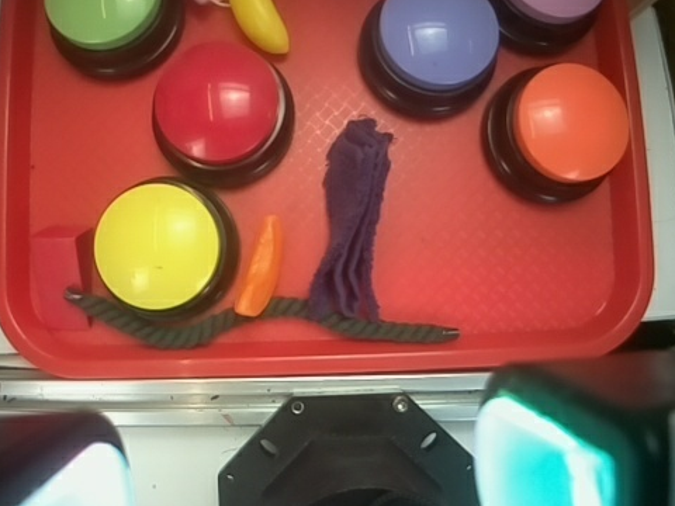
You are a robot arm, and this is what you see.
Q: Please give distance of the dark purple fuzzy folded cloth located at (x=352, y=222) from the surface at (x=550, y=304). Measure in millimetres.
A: 143 millimetres
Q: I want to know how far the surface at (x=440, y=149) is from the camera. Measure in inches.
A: 11.7 inches
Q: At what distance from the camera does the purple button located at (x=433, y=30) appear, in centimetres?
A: 27.0 centimetres
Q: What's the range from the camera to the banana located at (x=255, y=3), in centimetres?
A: 27.6 centimetres
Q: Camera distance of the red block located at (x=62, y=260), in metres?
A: 0.264 metres
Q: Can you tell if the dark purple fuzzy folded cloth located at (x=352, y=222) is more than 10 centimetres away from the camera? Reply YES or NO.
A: YES
